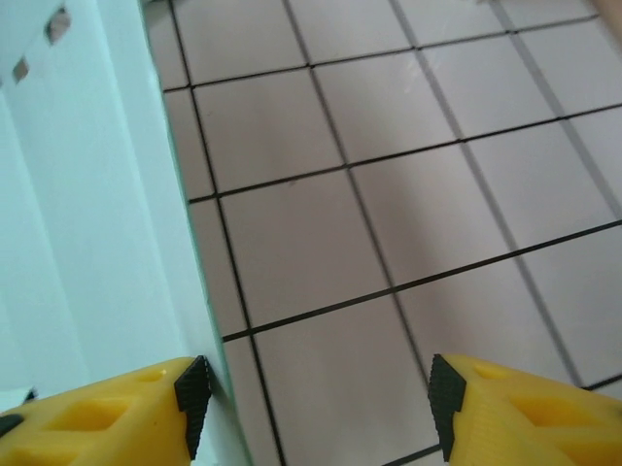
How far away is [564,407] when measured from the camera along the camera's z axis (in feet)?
0.22

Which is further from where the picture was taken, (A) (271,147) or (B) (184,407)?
(A) (271,147)

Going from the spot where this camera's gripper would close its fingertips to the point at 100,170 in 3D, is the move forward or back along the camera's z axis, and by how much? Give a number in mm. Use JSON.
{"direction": "forward", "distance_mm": 30}

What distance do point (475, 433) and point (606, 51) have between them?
439mm

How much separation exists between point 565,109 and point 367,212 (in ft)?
0.69

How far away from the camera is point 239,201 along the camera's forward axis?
27.6 cm

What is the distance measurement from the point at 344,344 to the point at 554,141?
0.813ft

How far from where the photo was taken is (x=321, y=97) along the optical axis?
31.4 centimetres

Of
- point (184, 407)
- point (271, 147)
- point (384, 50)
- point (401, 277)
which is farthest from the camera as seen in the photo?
point (384, 50)

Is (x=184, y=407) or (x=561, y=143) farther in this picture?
(x=561, y=143)

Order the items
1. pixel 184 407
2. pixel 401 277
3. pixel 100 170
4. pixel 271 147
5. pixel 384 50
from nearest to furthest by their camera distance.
pixel 184 407, pixel 100 170, pixel 401 277, pixel 271 147, pixel 384 50

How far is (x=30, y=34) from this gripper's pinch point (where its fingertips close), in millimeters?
148

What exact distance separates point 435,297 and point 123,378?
0.23m

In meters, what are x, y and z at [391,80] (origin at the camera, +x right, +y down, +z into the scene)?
(0.069, -0.134, 0.327)

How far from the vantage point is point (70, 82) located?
12.3 centimetres

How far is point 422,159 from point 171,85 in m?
0.21

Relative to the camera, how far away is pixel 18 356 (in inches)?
8.78

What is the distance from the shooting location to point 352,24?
0.34m

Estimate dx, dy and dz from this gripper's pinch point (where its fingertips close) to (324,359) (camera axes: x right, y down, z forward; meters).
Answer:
(0.006, 0.044, 0.152)

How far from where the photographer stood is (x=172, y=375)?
8.0 centimetres

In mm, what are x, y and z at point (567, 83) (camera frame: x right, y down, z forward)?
(232, -139, 344)

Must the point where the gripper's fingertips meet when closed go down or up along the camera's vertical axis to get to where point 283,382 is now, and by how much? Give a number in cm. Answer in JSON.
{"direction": "down", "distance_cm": 5.6}

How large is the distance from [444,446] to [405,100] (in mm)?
290

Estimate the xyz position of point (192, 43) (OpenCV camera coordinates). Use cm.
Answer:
(-9.9, -16.3, 32.1)

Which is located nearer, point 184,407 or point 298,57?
point 184,407

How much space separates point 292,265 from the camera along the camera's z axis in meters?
0.26

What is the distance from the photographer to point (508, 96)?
1.091 ft
